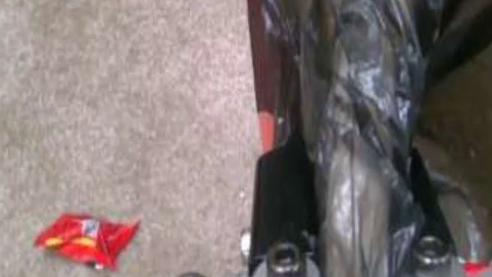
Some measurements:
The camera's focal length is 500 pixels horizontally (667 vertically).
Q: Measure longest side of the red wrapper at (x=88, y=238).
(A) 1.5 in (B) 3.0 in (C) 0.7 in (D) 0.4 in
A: B
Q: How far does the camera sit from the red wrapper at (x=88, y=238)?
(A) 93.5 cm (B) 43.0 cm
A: B
